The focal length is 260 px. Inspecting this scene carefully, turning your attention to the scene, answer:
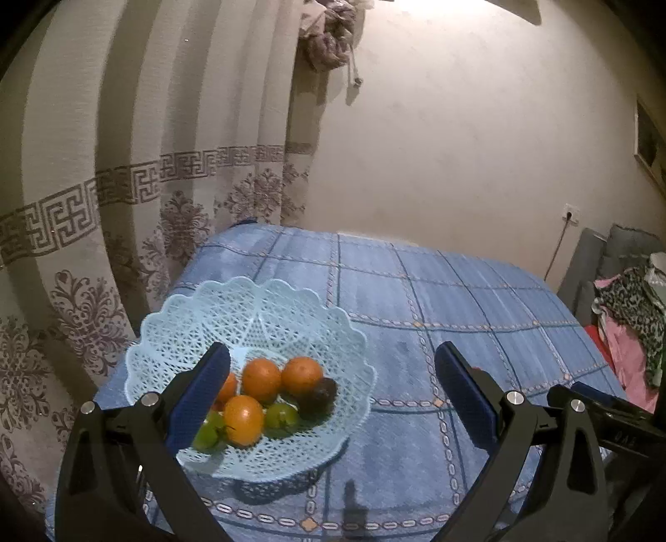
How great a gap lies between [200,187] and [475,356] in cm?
52.4

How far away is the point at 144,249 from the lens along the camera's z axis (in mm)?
268

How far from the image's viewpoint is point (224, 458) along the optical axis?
14.2cm

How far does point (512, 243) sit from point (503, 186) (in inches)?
12.93

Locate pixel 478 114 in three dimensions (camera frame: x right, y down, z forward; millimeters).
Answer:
(705, -760, 897)

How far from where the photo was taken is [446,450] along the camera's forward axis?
185 millimetres

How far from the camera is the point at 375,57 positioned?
0.840m

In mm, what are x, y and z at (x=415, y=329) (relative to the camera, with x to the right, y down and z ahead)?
(119, 78, 340)

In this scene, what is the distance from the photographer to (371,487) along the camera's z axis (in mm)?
154

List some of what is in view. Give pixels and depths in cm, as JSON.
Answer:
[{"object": "patterned curtain", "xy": [125, 188], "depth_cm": 22.5}, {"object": "light blue lattice basket", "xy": [291, 308], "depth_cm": 28.7}]

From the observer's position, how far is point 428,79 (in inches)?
33.90

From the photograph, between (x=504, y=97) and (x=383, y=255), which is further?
(x=504, y=97)

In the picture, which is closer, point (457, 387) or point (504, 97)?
point (457, 387)

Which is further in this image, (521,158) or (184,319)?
(521,158)

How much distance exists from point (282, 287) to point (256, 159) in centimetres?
50.9

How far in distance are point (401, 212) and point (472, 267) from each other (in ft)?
2.272

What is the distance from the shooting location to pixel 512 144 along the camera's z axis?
928 mm

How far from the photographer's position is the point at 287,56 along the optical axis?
0.532 metres
